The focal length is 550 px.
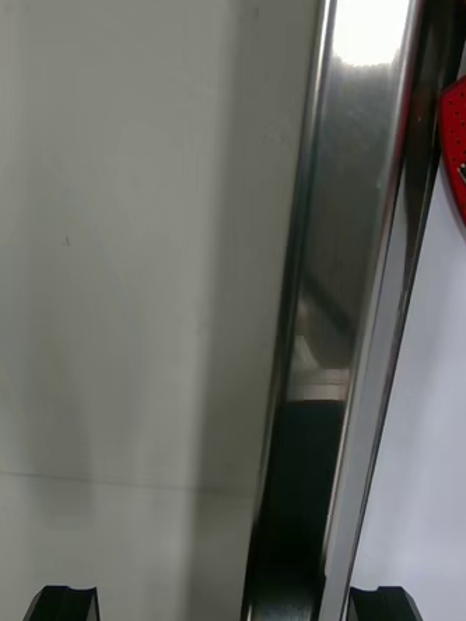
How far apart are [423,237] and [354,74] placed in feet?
0.136

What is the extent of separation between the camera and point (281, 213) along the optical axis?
0.324 ft

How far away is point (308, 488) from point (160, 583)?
0.205ft

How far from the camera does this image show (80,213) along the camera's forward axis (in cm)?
9.9

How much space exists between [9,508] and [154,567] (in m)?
0.034

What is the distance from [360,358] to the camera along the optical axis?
0.233 feet

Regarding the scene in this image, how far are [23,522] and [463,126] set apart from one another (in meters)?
0.114

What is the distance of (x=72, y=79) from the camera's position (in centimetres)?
9.3

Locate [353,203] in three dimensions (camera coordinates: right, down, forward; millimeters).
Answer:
(14, -13, 66)

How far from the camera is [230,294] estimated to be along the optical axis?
10.2cm

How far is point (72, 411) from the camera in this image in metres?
0.109

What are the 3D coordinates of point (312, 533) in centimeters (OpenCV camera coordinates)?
(1.1, 3.2, 7.8)

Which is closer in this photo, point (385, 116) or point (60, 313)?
point (385, 116)

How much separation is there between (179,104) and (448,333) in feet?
0.204

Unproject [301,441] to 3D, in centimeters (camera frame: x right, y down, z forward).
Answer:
(0.9, 1.8, 7.4)

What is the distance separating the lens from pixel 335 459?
0.075 metres

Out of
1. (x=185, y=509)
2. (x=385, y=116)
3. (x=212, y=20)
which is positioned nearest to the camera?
(x=385, y=116)

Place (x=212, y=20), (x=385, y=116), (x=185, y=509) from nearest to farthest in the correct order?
1. (x=385, y=116)
2. (x=212, y=20)
3. (x=185, y=509)

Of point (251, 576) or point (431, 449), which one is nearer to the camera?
point (251, 576)

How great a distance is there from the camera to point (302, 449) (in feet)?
0.244

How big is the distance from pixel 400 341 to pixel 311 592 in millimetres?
46

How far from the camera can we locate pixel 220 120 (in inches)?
3.72
